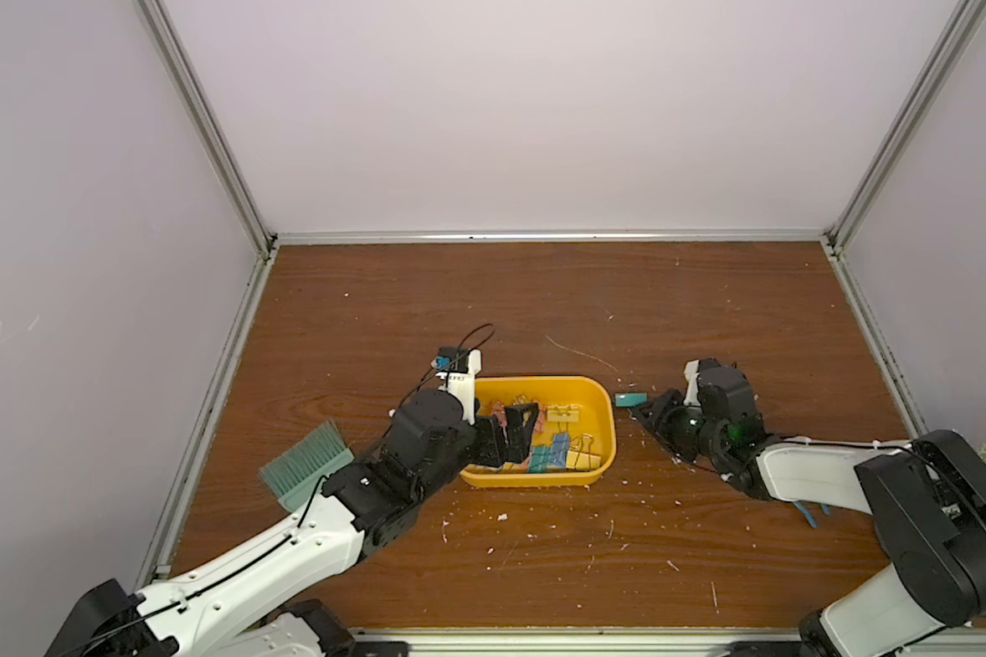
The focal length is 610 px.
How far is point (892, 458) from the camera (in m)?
0.503
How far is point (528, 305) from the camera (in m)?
1.133
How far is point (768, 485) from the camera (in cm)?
67.2
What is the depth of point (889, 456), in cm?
50.4
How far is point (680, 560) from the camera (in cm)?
83.5
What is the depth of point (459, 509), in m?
0.887
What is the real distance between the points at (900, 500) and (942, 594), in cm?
6.8
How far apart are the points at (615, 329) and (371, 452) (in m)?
0.579
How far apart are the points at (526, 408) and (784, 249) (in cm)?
74.4
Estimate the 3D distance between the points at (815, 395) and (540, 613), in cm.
57.4
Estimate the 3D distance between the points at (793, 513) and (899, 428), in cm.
26.3
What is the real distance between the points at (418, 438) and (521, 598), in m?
0.359
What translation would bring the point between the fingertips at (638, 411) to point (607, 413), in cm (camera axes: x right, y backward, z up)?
-5.4, 3.7, 0.5
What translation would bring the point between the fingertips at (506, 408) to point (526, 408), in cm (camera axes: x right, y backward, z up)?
2.6, 6.2, 1.1
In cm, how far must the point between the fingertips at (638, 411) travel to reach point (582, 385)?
9.9
